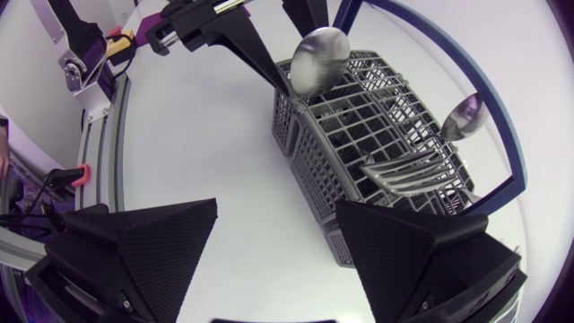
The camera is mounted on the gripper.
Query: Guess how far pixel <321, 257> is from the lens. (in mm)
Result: Depth: 219 mm.
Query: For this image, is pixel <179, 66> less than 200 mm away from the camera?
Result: no
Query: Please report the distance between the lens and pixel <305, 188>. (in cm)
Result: It's roughly 23.8 cm from the lens.
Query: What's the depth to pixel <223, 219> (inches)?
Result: The camera is 9.2 in from pixel <223, 219>.
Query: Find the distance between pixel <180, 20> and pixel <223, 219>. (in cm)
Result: approx 21.3 cm
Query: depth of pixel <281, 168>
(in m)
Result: The depth is 0.271 m.
